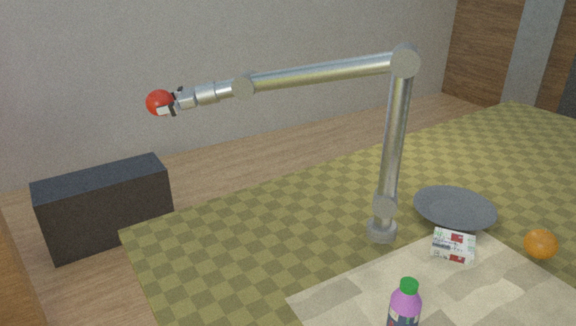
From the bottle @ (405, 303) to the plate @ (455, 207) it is 0.486 meters.
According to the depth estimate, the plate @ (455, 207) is 1.065 meters from the camera.
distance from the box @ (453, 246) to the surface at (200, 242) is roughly 0.573 meters
